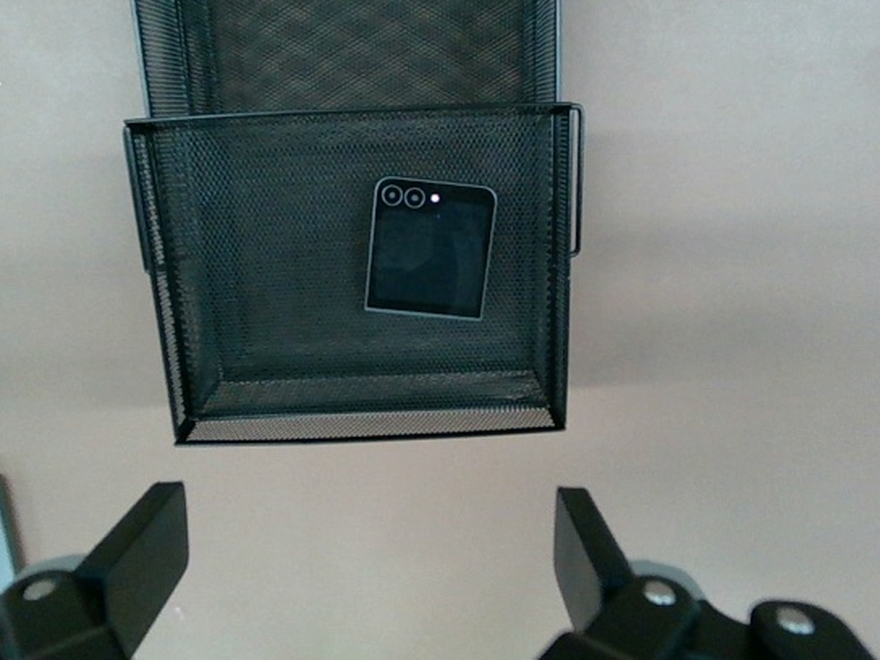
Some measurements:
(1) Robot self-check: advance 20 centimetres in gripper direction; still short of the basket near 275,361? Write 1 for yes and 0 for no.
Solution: 1
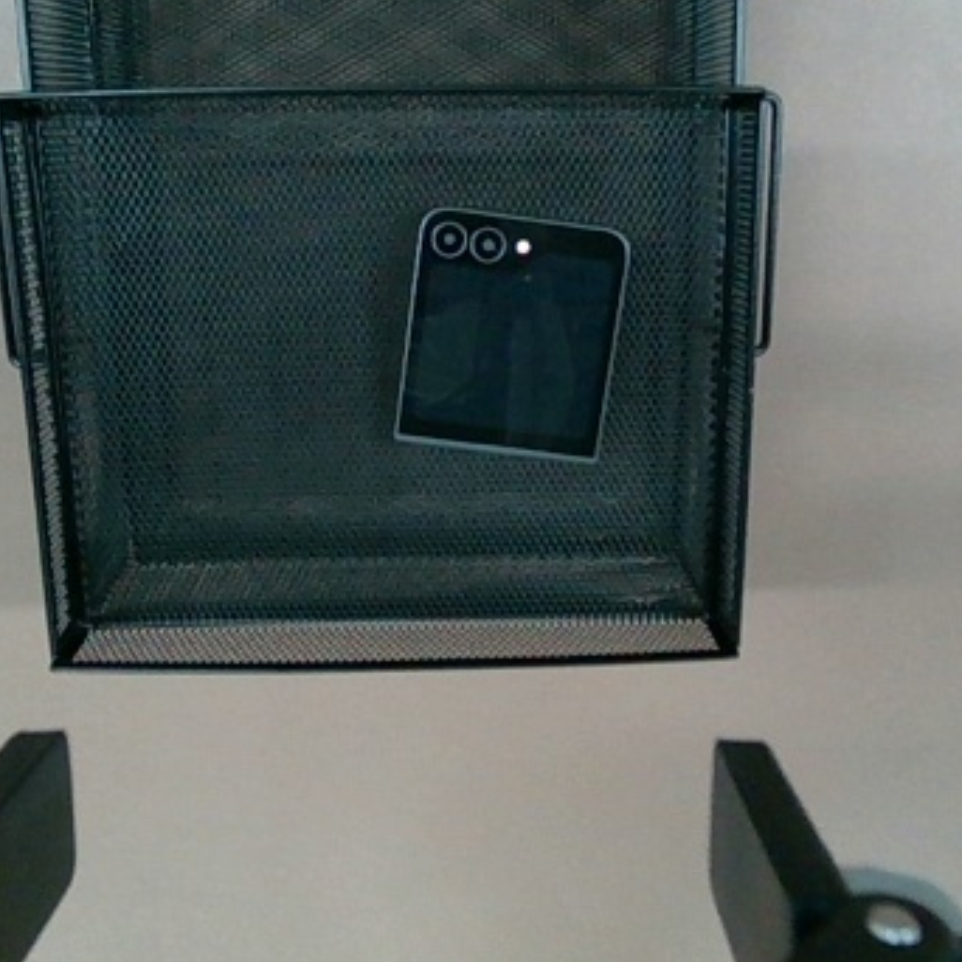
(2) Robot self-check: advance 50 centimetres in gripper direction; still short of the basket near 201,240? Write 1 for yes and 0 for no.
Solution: 0
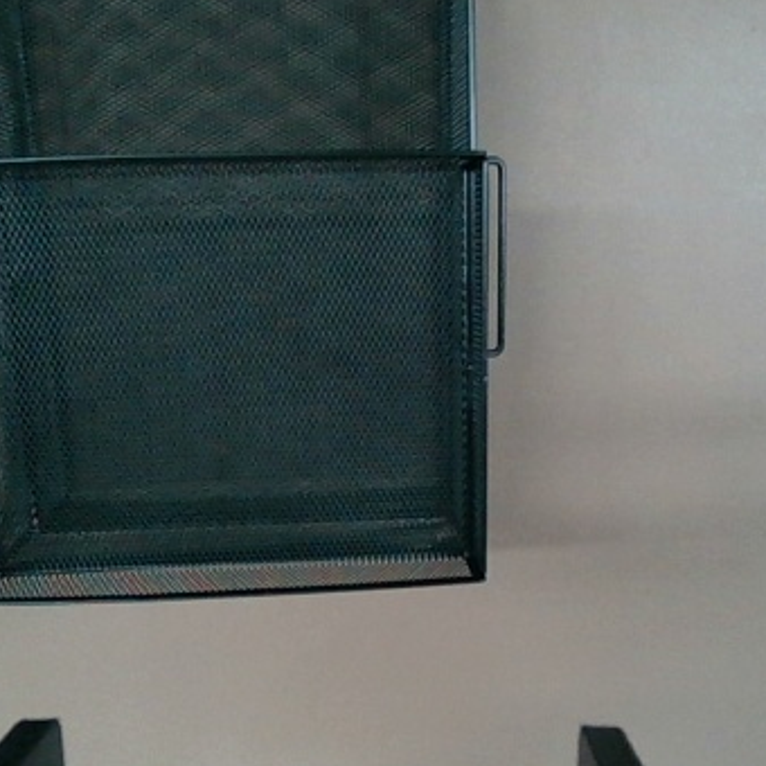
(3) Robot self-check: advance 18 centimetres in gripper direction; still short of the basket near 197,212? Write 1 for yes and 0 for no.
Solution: 1
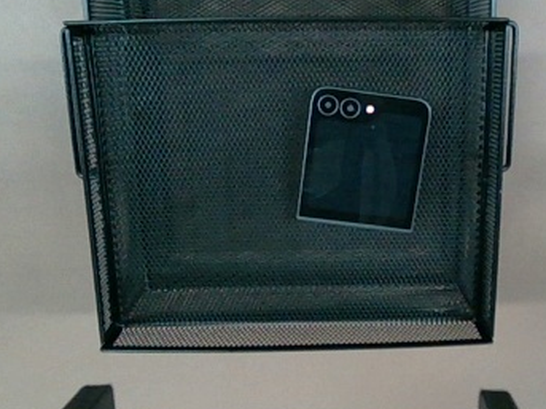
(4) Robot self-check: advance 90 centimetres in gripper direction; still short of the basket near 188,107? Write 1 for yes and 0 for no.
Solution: 0
